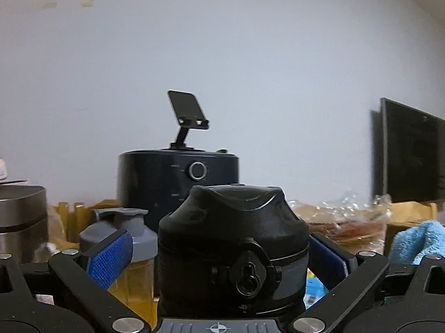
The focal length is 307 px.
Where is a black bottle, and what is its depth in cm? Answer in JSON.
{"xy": [232, 249], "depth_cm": 9.8}
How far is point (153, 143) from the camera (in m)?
0.984
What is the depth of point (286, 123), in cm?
120.1
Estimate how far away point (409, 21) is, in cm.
167.5
